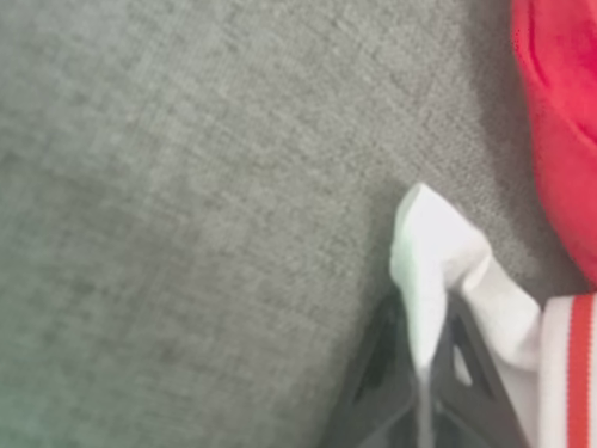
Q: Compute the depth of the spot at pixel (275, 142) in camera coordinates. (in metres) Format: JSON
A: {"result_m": 0.082}
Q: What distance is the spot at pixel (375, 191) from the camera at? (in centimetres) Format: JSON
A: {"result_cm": 8.8}
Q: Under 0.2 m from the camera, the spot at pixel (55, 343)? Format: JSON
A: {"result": true}
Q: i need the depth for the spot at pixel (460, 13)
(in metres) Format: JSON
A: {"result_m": 0.098}
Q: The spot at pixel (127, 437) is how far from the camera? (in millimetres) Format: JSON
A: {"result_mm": 73}
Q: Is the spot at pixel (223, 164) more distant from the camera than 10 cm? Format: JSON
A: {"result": false}
